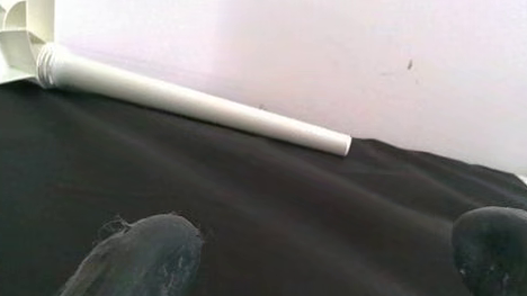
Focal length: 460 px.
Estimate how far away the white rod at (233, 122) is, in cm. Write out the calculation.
Real span ≈ 36.4 cm
Endpoints: (38, 62), (341, 156)
Span in the image = √((341 - 38)² + (156 - 62)²) = 317 px
Distance from the camera = focal length × real span / span in the image = 460 × 36.4 / 317 = 52.8 cm
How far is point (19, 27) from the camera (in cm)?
46.7
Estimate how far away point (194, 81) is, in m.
0.649
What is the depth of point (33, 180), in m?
0.328
